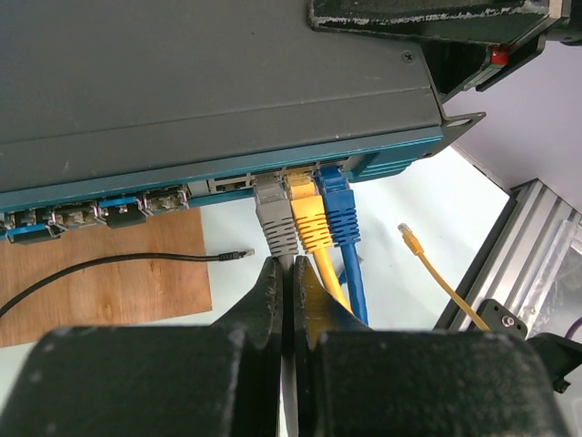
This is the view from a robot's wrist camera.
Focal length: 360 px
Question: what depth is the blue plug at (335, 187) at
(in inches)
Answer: Roughly 6.0 in

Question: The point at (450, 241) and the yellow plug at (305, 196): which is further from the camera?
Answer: The point at (450, 241)

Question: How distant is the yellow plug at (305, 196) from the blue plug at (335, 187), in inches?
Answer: Roughly 0.5 in

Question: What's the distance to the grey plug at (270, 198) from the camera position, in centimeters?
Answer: Roughly 14.1 cm

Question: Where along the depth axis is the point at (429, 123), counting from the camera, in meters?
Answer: Roughly 0.140 m

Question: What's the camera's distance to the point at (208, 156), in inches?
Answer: Roughly 4.8 in

